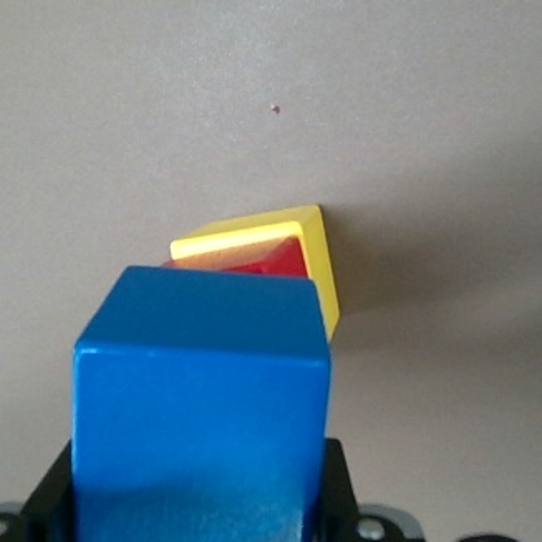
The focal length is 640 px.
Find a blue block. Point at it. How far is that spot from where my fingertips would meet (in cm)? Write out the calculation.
Where the fingertips would meet: pixel (207, 474), depth ≈ 16.4 cm
Blue block: pixel (203, 380), depth ≈ 12.6 cm
Forward = object depth - fingertip depth = 12.6 - 16.4 = -3.8 cm
Right of the fingertips ≈ 0.2 cm
Down from the fingertips ≈ -3.2 cm
Total distance = √(forward² + right² + down²) = √((-3.8)² + 0.2² + (-3.2)²) = 5.0 cm
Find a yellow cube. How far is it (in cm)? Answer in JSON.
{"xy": [302, 222], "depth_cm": 22.6}
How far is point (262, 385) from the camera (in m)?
0.12
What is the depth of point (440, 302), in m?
0.26
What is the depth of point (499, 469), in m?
0.27
